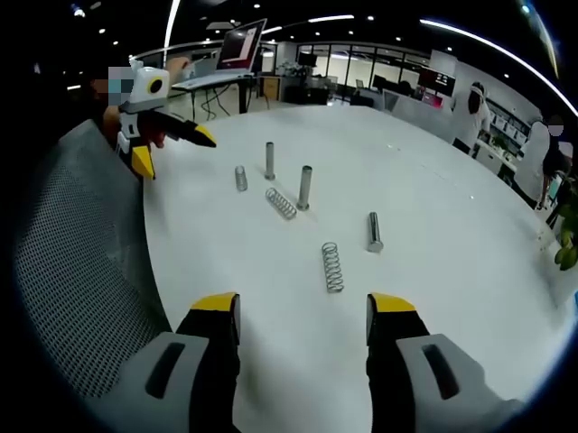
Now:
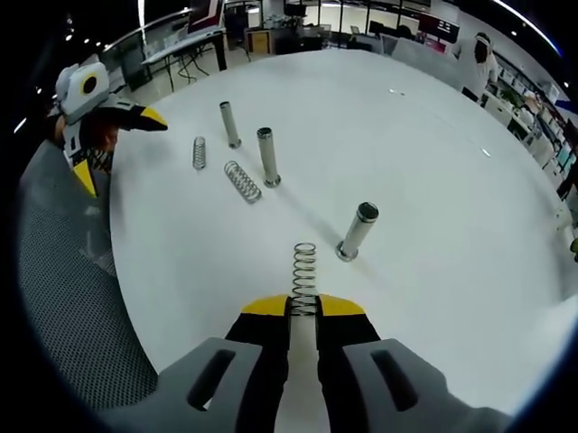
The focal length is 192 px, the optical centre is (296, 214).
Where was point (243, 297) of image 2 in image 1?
[283, 281]
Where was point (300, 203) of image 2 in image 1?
[324, 223]
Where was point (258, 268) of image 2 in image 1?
[295, 262]
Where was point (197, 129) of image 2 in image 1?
[234, 160]
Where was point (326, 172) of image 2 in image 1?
[341, 205]
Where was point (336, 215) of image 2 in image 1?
[349, 232]
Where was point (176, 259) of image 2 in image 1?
[223, 252]
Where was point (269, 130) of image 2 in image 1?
[310, 168]
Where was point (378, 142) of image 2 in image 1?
[378, 187]
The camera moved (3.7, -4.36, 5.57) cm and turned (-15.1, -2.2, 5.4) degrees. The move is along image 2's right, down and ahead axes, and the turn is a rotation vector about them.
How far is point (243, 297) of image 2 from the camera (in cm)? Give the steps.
Match in image 1: (283, 281)
Lens distortion: too large to triangulate
Estimated depth ≈ 12.5 cm
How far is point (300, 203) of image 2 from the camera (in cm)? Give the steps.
Match in image 1: (324, 223)
Lens distortion: small
Without the rotation = (324, 223) rotated by (15.1, 2.2, -5.4) degrees = (331, 169)
Parallax in y = 169 − 203 = -34 px
Pixels from centre = 169 − 214 = -45 px
Depth = (focal length × move down − pixels from centre × move ahead) ÷ parallax = (192 × (-4.36) − (-45) × 5.57) ÷ (-34) = (-837.12 − (-250.65)) ÷ (-34) = -586.47 ÷ (-34) = 17.2 cm
